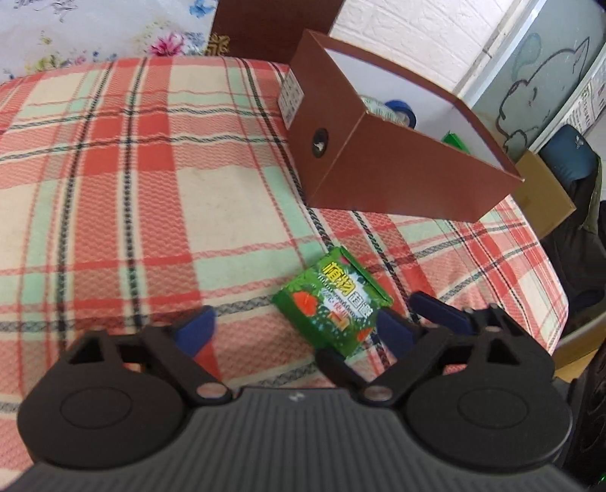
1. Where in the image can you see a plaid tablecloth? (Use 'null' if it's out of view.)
[151, 170]
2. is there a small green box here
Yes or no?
yes
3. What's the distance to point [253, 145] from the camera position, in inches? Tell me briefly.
I'd estimate 10.5 inches.
